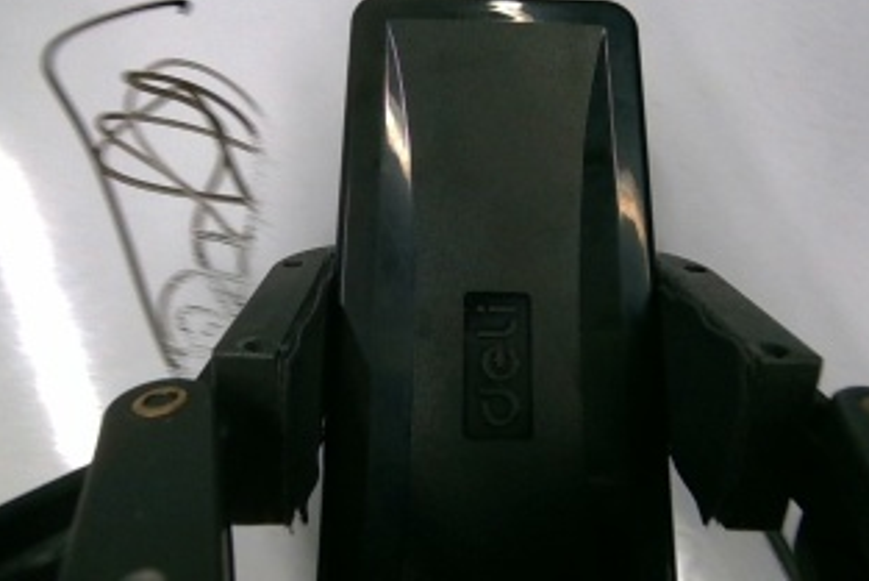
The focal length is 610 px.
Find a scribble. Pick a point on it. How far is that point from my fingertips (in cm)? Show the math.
Where the fingertips would meet: pixel (471, 282), depth ≈ 11.2 cm
Scribble: pixel (184, 101), depth ≈ 12.4 cm
Forward = object depth − fingertip depth = 12.4 − 11.2 = 1.2 cm
Right of the fingertips ≈ -5.8 cm
Down from the fingertips ≈ -3.7 cm
Straight-line distance = √(forward² + right² + down²) = √(1.2² + (-5.8)² + (-3.7)²) = 7.0 cm
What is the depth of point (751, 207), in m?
0.137
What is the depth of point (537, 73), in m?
0.088
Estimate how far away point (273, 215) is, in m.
0.120
